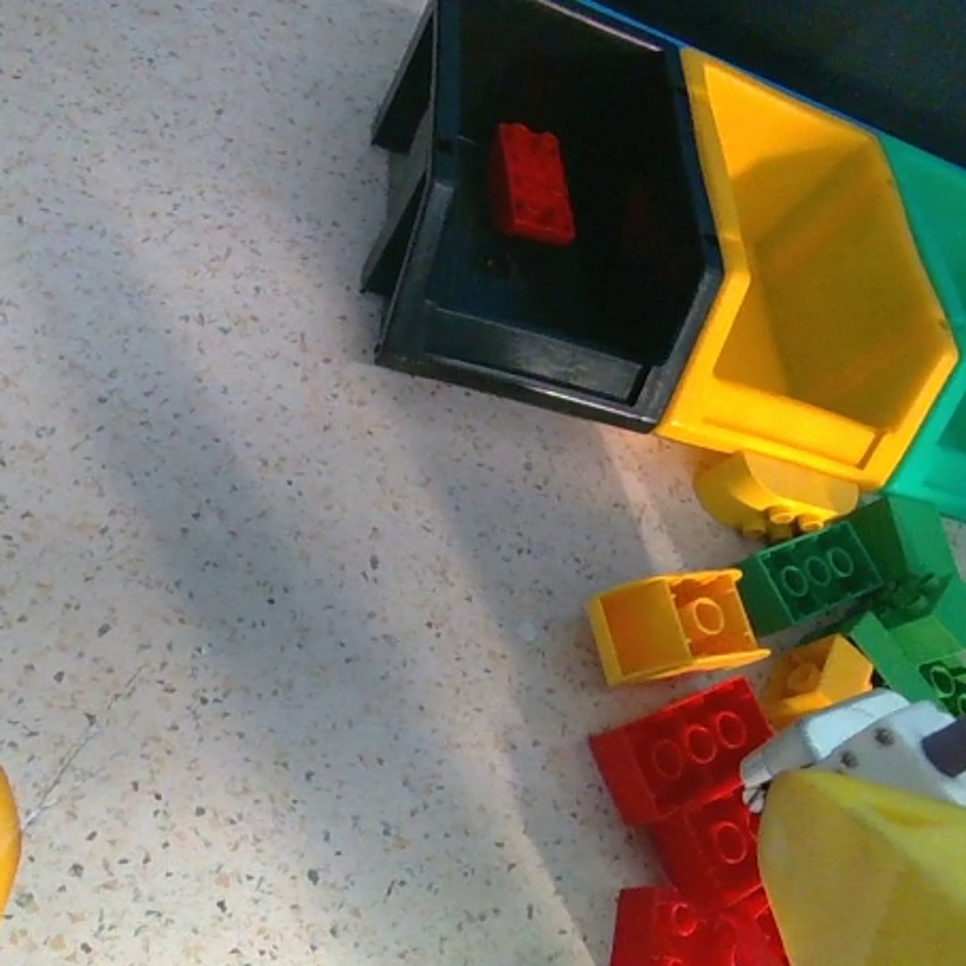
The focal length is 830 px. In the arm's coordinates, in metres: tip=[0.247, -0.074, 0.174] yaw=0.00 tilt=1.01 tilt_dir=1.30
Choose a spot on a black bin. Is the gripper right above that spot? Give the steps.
Black bin: pixel (515, 352)
Where the gripper would land: (159, 889)
Error right in the image: about 0.103 m
Error up in the image: about 0.186 m
Image right, in the arm's axes = (cos(yaw), sin(yaw)) = (cos(0.00), sin(0.00)) = (1.000, 0.000)
Image up, in the arm's axes = (-sin(yaw), cos(yaw)) = (0.000, 1.000)
Move = error right * image right + error up * image up = 0.103 * (1.000, 0.000) + 0.186 * (0.000, 1.000) = (0.103, 0.186) m
Goal = tip + move = (0.247, -0.074) + (0.103, 0.186) = (0.350, 0.112) m
Length of the move = sqrt(0.103^2 + 0.186^2) = 0.213 m
Lined up (within 0.02 m)? 0.213 >= 0.02, so no
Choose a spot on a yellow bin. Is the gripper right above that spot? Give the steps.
Yellow bin: pixel (811, 320)
Where the gripper would land: (159, 889)
Error right in the image: about 0.284 m
Error up in the image: about 0.266 m
Image right, in the arm's axes = (cos(yaw), sin(yaw)) = (cos(0.00), sin(0.00)) = (1.000, 0.000)
Image up, in the arm's axes = (-sin(yaw), cos(yaw)) = (0.000, 1.000)
Move = error right * image right + error up * image up = 0.284 * (1.000, 0.000) + 0.266 * (0.000, 1.000) = (0.284, 0.266) m
Goal = tip + move = (0.247, -0.074) + (0.284, 0.266) = (0.531, 0.192) m
Length of the move = sqrt(0.284^2 + 0.266^2) = 0.389 m
Lined up (within 0.02 m)? 0.389 >= 0.02, so no
